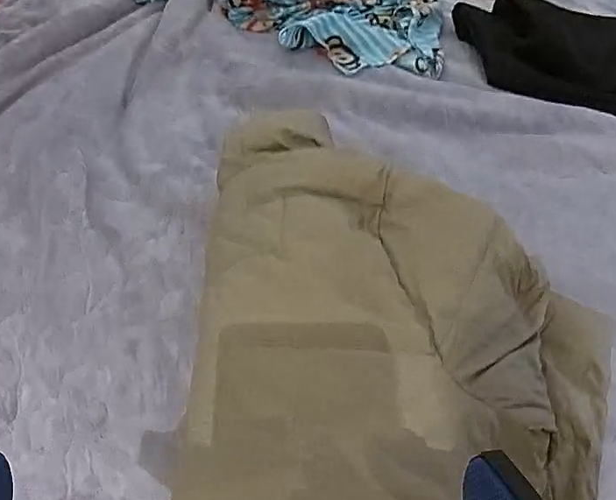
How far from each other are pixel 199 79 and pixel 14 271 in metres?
0.36

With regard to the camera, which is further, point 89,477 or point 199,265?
point 199,265

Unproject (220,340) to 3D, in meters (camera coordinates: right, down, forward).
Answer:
(-0.057, 0.059, 0.347)

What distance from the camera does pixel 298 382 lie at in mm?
319

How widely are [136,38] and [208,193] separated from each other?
1.151ft

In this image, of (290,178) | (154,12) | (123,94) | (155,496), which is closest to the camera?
(155,496)

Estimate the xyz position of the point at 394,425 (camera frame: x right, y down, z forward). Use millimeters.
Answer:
(52, 101, 301)

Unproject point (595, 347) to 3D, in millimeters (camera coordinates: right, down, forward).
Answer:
(233, 72, 385)

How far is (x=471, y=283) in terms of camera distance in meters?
0.36

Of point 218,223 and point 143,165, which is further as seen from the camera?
point 143,165

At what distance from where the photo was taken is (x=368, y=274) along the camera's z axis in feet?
1.17

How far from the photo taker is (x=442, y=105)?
2.203ft

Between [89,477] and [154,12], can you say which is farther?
[154,12]

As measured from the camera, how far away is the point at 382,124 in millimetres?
644

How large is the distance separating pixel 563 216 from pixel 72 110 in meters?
0.60

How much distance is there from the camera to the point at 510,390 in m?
0.32

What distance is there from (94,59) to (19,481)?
1.853ft

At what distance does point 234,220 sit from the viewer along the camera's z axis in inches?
16.11

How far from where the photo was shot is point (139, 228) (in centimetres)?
50.5

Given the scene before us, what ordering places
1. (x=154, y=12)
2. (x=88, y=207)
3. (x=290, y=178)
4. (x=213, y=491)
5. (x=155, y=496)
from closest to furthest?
(x=213, y=491) → (x=155, y=496) → (x=290, y=178) → (x=88, y=207) → (x=154, y=12)

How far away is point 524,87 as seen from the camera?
734mm

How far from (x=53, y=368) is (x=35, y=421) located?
0.165ft

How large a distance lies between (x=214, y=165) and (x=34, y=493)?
0.38 metres
